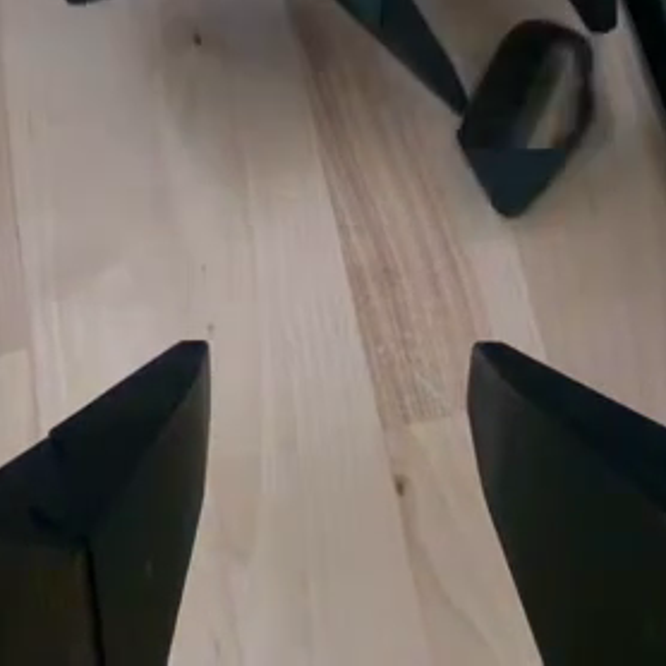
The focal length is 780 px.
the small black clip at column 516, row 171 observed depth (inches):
8.2
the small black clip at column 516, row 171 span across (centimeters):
3.1
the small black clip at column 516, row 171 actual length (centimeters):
5.1
